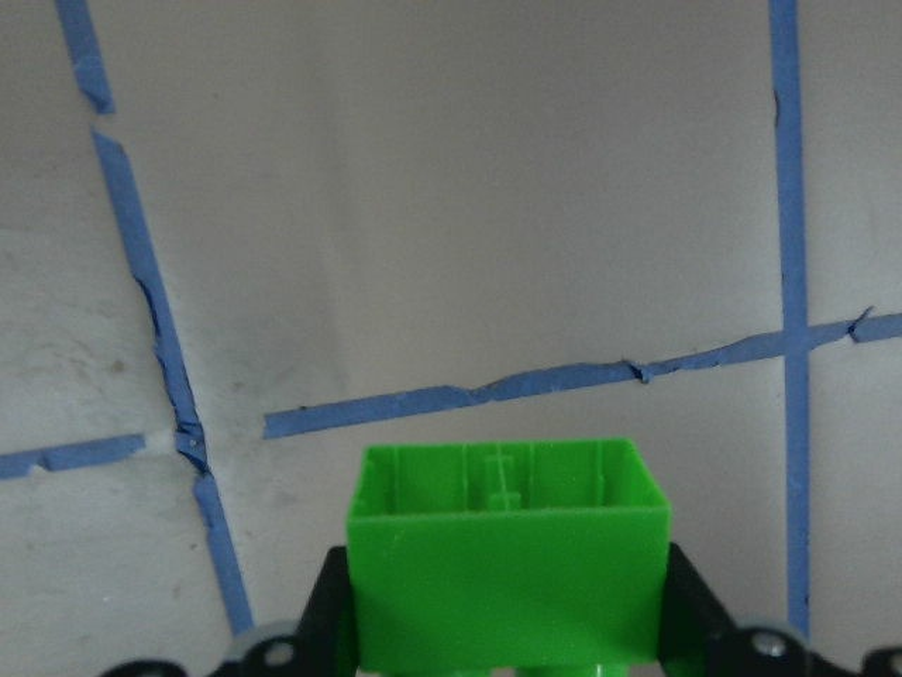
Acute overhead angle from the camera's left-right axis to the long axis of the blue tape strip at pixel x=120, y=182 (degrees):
81
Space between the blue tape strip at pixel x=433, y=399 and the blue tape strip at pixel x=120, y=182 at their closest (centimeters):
2.2
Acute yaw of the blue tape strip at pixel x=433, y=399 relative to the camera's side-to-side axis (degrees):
8
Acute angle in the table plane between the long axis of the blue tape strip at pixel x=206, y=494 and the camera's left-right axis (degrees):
81
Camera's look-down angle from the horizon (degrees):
75
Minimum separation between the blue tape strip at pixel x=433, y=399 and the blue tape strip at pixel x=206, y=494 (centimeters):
2.7
